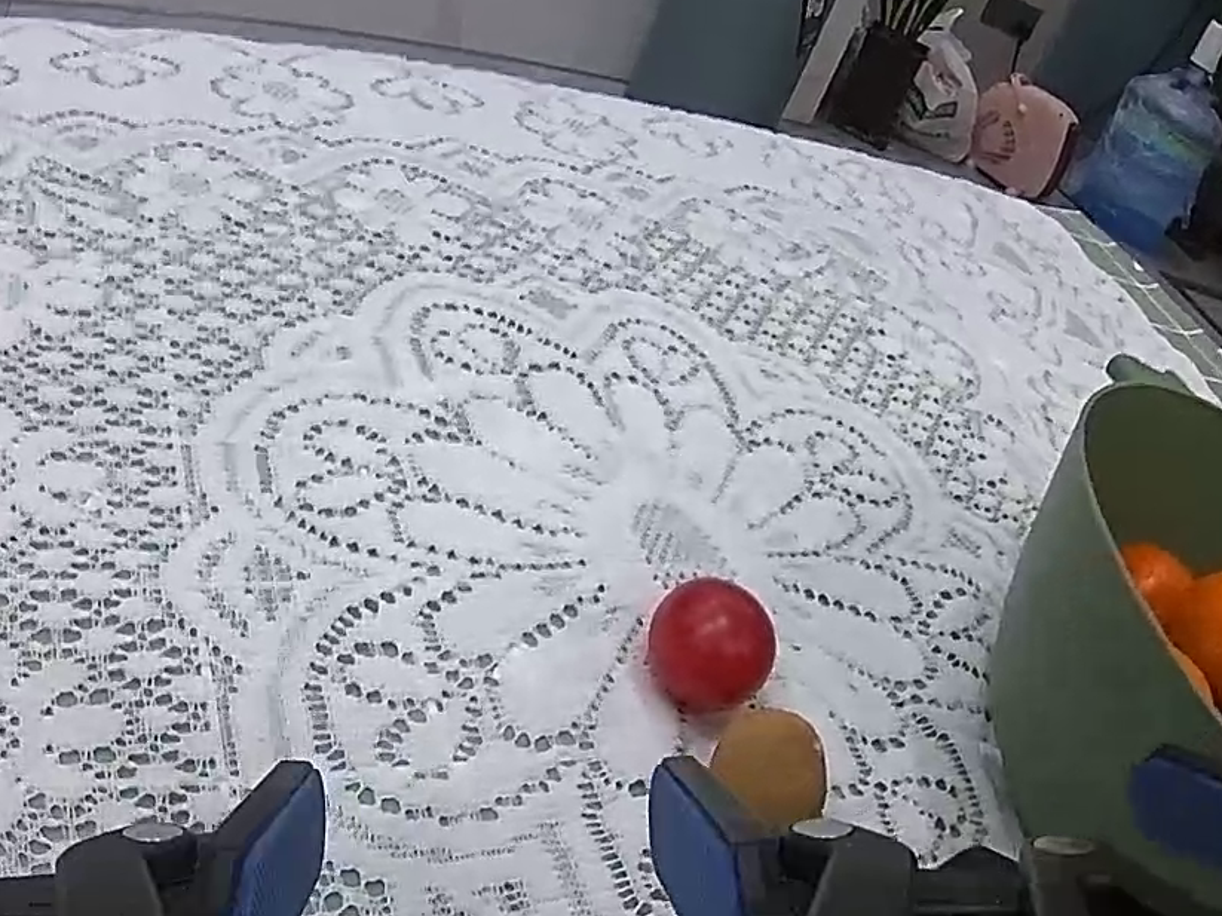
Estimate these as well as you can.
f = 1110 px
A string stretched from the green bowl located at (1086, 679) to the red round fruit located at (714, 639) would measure 86 mm.
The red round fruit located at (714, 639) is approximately 30 mm in width.
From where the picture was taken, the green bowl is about 217 mm away.
